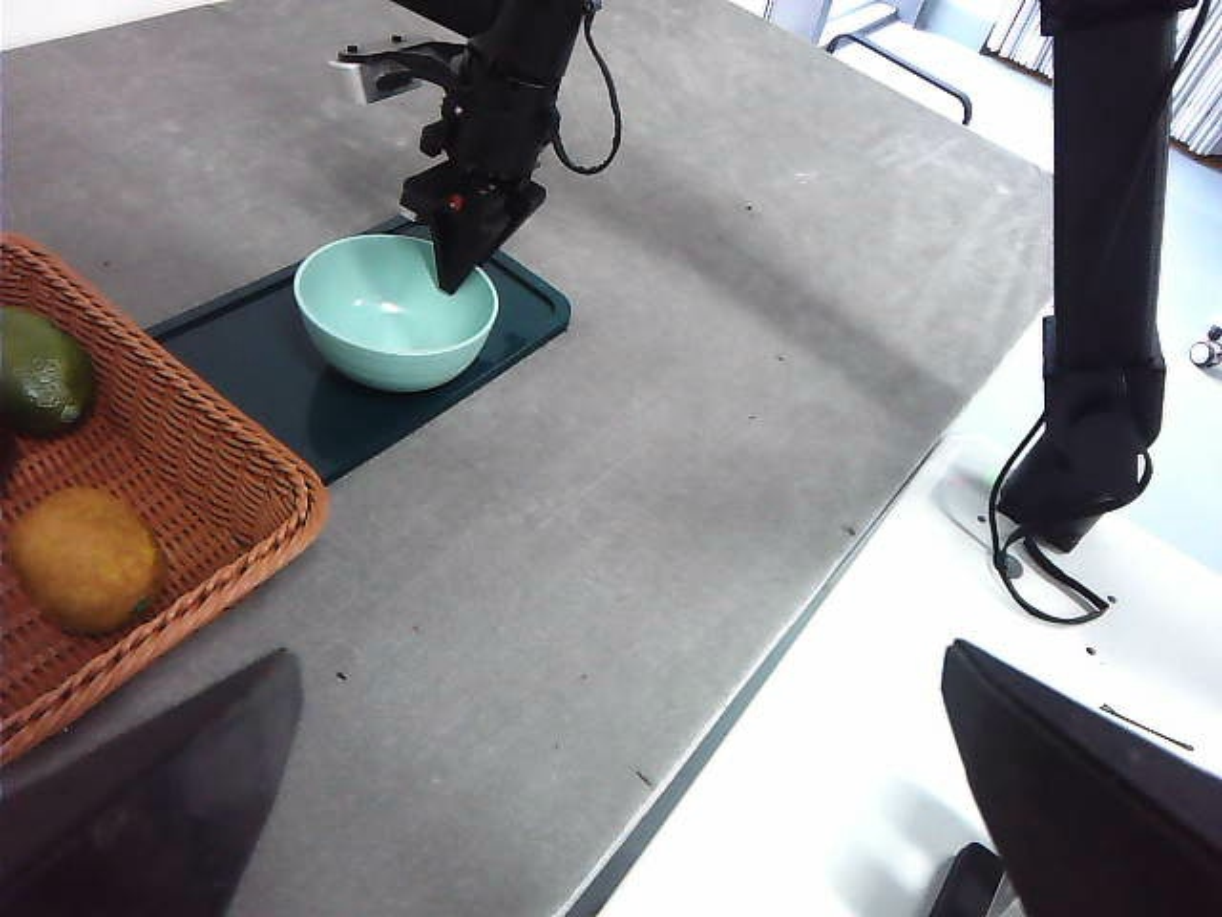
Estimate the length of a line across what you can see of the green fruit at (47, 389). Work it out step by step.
Real span ≈ 6.2 cm
Edge pixels: (47, 319), (47, 436)
Span in the image = 436 − 319 = 117 px
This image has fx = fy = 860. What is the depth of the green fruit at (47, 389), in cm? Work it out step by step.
Distance from the camera = focal length × real span ÷ span in the image = 860 × 6.2 ÷ 117 = 45.6 cm
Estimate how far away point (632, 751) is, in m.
0.440
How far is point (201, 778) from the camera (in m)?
0.098
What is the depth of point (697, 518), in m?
0.547
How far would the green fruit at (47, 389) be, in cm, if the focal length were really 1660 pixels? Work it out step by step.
Distance from the camera = focal length × real span ÷ span in the image = 1660 × 6.2 ÷ 117 = 88.0 cm
